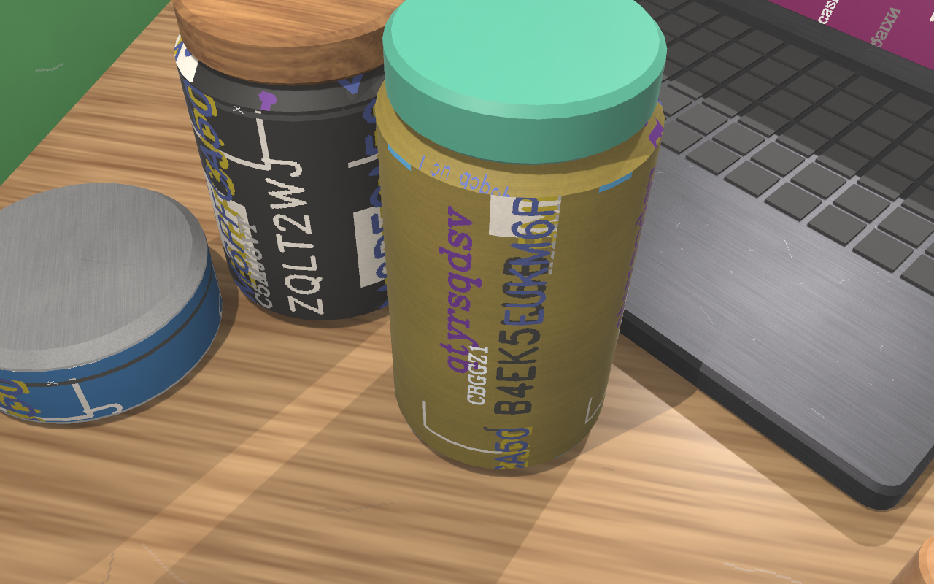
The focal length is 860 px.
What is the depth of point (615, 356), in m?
0.298
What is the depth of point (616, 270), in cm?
21.3
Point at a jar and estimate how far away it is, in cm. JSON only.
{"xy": [513, 213], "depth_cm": 18.6}
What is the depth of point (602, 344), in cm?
23.4
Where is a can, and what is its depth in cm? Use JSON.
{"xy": [101, 301], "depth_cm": 26.4}
